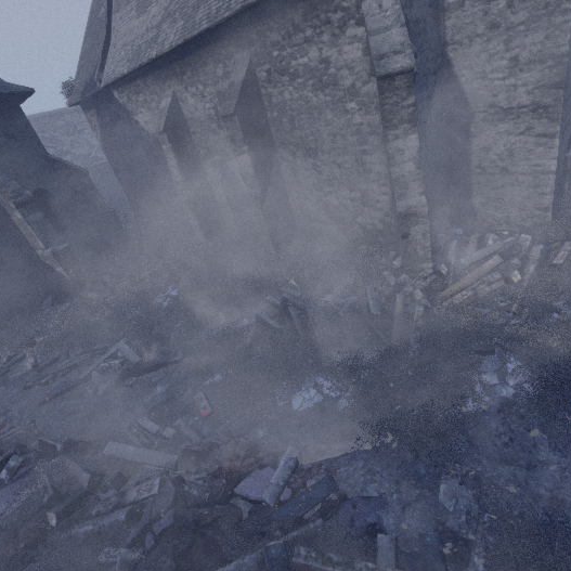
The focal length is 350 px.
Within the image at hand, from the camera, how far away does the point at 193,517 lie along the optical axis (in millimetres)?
4743

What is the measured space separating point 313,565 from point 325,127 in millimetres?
8883

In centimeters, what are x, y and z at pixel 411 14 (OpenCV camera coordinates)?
(263, -564, 694)

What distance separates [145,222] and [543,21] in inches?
813

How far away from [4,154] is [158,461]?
12708 millimetres

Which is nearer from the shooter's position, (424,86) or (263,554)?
(263,554)

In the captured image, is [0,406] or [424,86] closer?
[424,86]

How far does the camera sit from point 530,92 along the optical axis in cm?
757

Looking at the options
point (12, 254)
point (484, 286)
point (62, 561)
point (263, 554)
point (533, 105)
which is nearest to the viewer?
point (263, 554)

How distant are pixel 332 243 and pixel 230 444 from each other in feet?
22.9

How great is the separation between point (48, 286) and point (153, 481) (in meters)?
11.1

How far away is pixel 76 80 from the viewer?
62.6ft

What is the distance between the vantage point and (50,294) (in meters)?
13.5

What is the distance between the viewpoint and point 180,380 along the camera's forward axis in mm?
7924

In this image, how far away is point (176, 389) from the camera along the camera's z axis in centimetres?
774

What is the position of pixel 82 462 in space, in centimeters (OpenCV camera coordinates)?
(-353, 309, 637)

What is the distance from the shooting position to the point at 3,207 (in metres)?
11.9

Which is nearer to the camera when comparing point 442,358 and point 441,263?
point 442,358

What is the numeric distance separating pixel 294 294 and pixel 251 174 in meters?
3.90

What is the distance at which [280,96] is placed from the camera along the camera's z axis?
9.45 metres

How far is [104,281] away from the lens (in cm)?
1344

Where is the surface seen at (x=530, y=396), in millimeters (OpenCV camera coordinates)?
(3646, 1637, 4983)

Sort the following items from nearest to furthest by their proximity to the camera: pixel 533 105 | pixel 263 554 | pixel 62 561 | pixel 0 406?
pixel 263 554 → pixel 62 561 → pixel 533 105 → pixel 0 406
